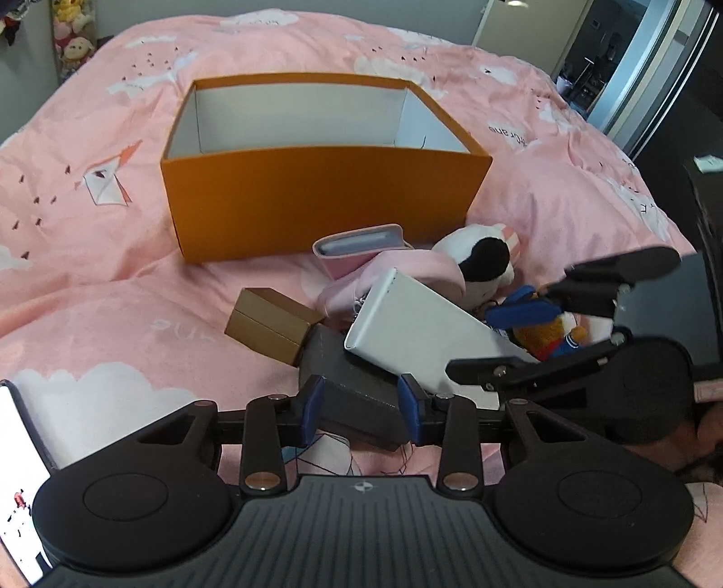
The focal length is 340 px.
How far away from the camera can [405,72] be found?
61.8 cm

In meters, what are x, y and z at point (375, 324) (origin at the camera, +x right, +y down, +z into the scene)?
(0.008, 0.014, 0.204)

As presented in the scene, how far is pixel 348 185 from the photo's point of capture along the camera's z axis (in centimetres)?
27.7

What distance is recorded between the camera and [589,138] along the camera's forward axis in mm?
704

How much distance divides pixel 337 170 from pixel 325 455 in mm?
213

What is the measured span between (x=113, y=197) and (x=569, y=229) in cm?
50.5

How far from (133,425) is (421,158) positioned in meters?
0.284

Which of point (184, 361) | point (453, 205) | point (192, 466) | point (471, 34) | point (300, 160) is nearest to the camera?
point (192, 466)

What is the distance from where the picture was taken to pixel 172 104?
0.394 meters

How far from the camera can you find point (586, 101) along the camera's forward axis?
2966 millimetres

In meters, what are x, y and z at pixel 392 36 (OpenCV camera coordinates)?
(0.101, -0.873, 0.853)

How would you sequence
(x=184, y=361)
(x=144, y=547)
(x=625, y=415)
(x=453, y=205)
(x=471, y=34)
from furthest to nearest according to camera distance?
1. (x=471, y=34)
2. (x=453, y=205)
3. (x=184, y=361)
4. (x=625, y=415)
5. (x=144, y=547)

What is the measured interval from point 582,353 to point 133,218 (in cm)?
39.7

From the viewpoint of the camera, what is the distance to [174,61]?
1.773 feet

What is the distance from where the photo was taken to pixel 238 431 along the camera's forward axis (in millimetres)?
91

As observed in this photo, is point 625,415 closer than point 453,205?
Yes

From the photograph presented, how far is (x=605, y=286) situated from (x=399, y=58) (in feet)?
2.359

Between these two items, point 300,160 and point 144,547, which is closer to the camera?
point 144,547

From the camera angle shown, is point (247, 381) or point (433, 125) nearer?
point (247, 381)

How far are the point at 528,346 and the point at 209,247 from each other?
0.306 metres

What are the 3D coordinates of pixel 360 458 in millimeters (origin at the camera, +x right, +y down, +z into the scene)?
(-1, 101, 200)

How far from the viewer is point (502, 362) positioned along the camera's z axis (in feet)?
0.541

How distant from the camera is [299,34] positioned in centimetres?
50.3
